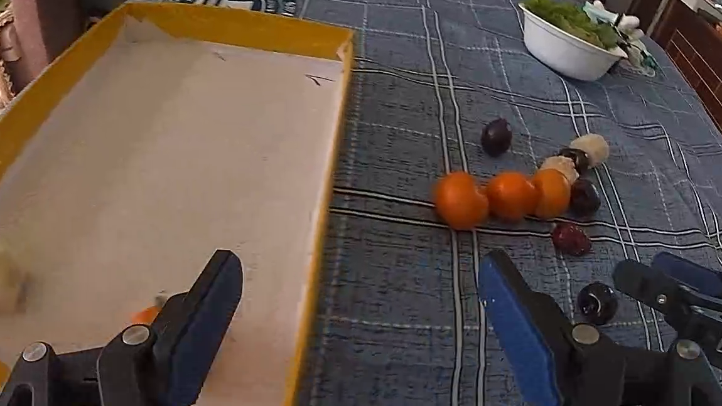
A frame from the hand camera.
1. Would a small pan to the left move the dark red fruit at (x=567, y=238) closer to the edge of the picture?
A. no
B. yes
B
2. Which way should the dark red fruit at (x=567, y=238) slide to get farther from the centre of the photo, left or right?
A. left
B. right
B
